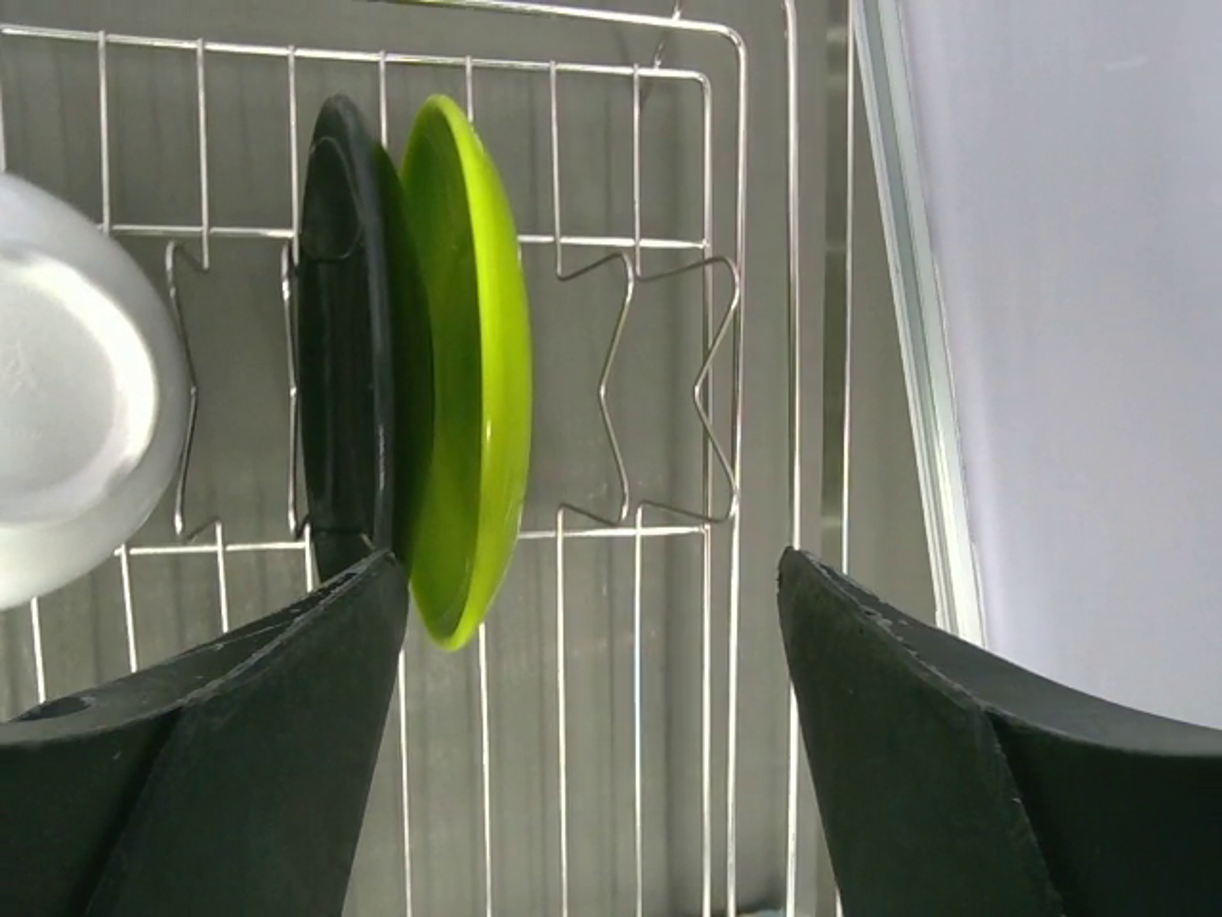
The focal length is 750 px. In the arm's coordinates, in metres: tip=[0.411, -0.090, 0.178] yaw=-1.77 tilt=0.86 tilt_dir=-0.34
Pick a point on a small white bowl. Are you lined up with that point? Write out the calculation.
Small white bowl: at (96, 386)
Spot straight below the gripper: (534, 507)
Gap right in the image ~ -0.105 m
Gap up in the image ~ 0.036 m
Image right, in the arm's axes = (cos(yaw), sin(yaw)) = (cos(-1.77), sin(-1.77)) = (-0.198, -0.980)
Image up, in the arm's axes = (-sin(yaw), cos(yaw)) = (0.980, -0.198)
Move = gap right * image right + gap up * image up = -0.105 * (-0.198, -0.980) + 0.036 * (0.980, -0.198) = (0.056, 0.096) m
Target = tip + move = (0.411, -0.090) + (0.056, 0.096) = (0.467, 0.006) m
Length of the move = sqrt(0.056**2 + 0.096**2) = 0.111 m
Lined up (within 0.02 m)? 0.111 >= 0.02, so no
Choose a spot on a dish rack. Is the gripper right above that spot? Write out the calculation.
Dish rack: at (218, 558)
Spot straight below the gripper: (534, 507)
Gap right in the image ~ -0.119 m
Gap up in the image ~ -0.020 m
Image right, in the arm's axes = (cos(yaw), sin(yaw)) = (cos(-1.77), sin(-1.77)) = (-0.198, -0.980)
Image up, in the arm's axes = (-sin(yaw), cos(yaw)) = (0.980, -0.198)
Move = gap right * image right + gap up * image up = -0.119 * (-0.198, -0.980) + (-0.020) * (0.980, -0.198) = (0.004, 0.121) m
Target = tip + move = (0.411, -0.090) + (0.004, 0.121) = (0.415, 0.031) m
Length of the move = sqrt(0.004**2 + 0.121**2) = 0.121 m
Lined up (within 0.02 m)? 0.121 >= 0.02, so no
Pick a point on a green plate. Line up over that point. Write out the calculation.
Green plate: at (461, 220)
Spot straight below the gripper: (534, 507)
Gap right in the image ~ -0.027 m
Gap up in the image ~ 0.071 m
Image right, in the arm's axes = (cos(yaw), sin(yaw)) = (cos(-1.77), sin(-1.77)) = (-0.198, -0.980)
Image up, in the arm's axes = (-sin(yaw), cos(yaw)) = (0.980, -0.198)
Move = gap right * image right + gap up * image up = -0.027 * (-0.198, -0.980) + 0.071 * (0.980, -0.198) = (0.075, 0.012) m
Target = tip + move = (0.411, -0.090) + (0.075, 0.012) = (0.486, -0.078) m
Length of the move = sqrt(0.075**2 + 0.012**2) = 0.076 m
Lined up already (within 0.02 m)? 0.076 >= 0.02, so no
